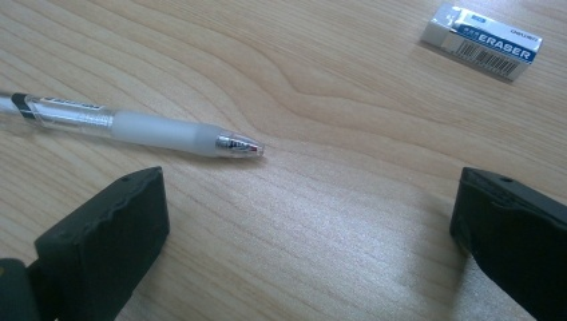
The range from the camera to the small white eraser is 12.0 centimetres.
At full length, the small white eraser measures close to 4.2 centimetres.
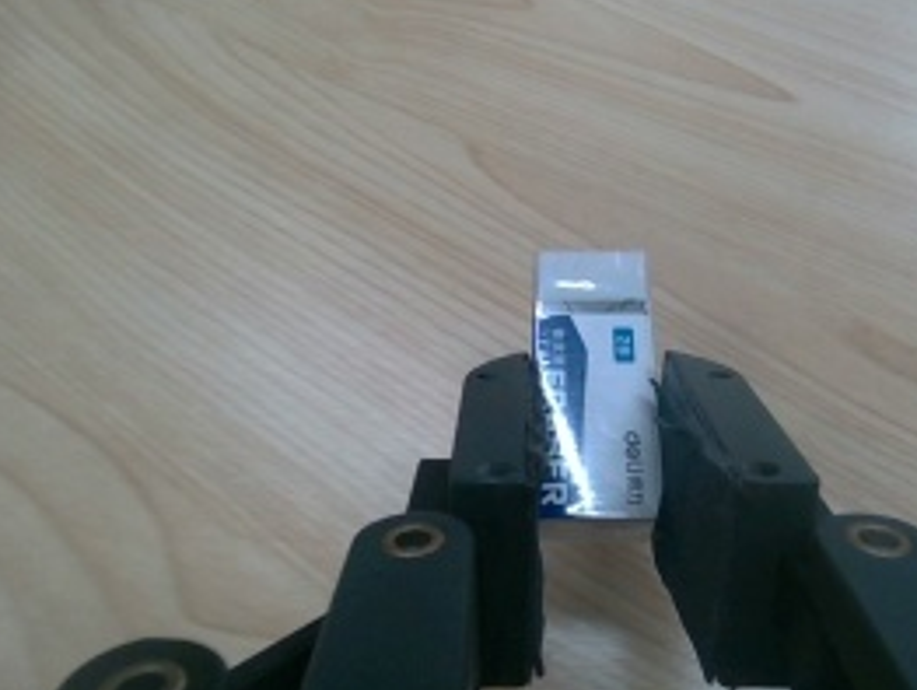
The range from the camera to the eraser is 9.6 centimetres.
